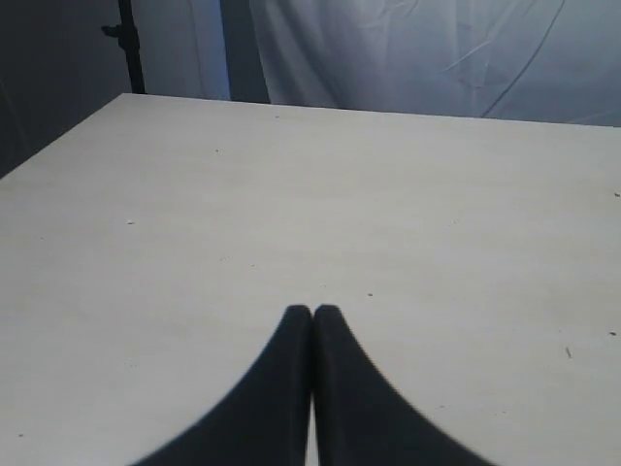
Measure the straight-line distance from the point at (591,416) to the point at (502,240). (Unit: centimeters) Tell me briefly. Roughly 17.1 cm in a straight line.
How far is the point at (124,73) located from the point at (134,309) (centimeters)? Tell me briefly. Close to 73.3 cm.
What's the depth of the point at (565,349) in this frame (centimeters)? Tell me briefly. The point at (565,349) sits about 32.8 cm away.
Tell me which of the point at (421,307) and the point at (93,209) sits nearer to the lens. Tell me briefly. Going with the point at (421,307).
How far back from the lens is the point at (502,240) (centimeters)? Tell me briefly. 42.8 cm.
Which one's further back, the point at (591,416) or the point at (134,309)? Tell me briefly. The point at (134,309) is the farther one.
